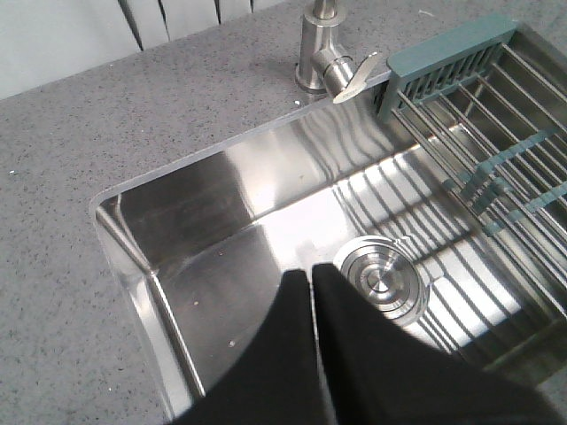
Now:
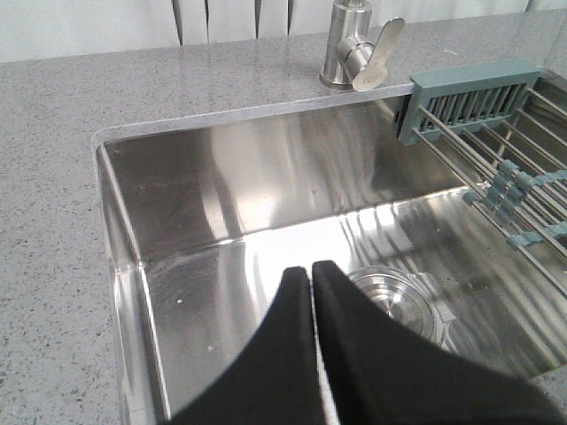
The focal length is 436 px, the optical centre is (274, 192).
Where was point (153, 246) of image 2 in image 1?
[161, 255]
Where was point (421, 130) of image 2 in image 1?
[399, 109]
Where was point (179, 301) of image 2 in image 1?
[196, 303]
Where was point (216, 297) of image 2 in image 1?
[228, 292]
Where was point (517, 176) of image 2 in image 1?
[493, 181]
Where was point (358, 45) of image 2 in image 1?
[336, 60]
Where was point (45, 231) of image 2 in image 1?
[82, 334]
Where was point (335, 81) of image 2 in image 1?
[312, 86]
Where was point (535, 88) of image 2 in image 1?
[510, 42]
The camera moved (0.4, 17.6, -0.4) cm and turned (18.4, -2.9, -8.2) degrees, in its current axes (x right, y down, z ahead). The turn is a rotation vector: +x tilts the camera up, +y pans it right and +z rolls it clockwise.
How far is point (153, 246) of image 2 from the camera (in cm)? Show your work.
Match in image 1: (161, 255)
Lens distortion: small
Corrected for the turn = (161, 255) rotated by (-18.4, 2.9, 8.2) degrees = (155, 390)
Parallax in y = 390 - 246 = 144 px
Pixels from centre = 390 - 192 = 198 px
Depth = (focal length * move down - pixels from centre * move ahead) / parallax = (436 * 17.6 - 198 * (-0.4)) / 144 = (7673.6 - (-79.2)) / 144 = 7752.8 / 144 = 53.8 cm
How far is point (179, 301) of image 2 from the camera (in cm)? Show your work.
Match in image 1: (196, 303)
Lens distortion: small
Corrected for the turn = (196, 303) rotated by (-18.4, 2.9, 8.2) degrees = (181, 456)
Parallax in y = 456 - 301 = 155 px
Pixels from centre = 456 - 192 = 264 px
Depth = (focal length * move down - pixels from centre * move ahead) / parallax = (436 * 17.6 - 264 * (-0.4)) / 155 = (7673.6 - (-105.6)) / 155 = 7779.2 / 155 = 50.2 cm
